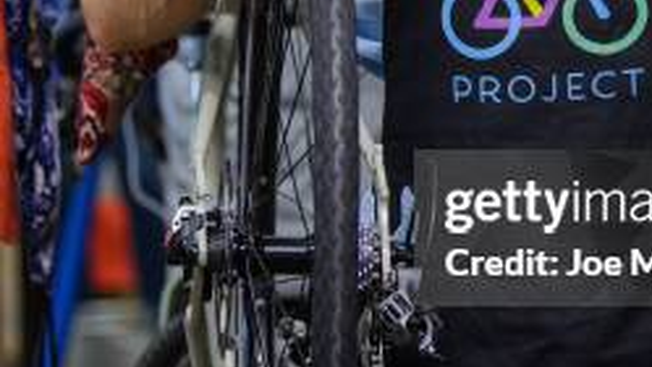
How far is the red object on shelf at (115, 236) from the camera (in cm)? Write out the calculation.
Opposite edges: (106, 189), (114, 297)
True size ≈ 27.5 cm
Size in the image = √((114 − 106)² + (297 − 189)²) = 108 px
Focal length ≈ 2670 px
Distance from the camera = focal length × true size ÷ size in the image = 2670 × 27.5 ÷ 108 = 679.9 cm
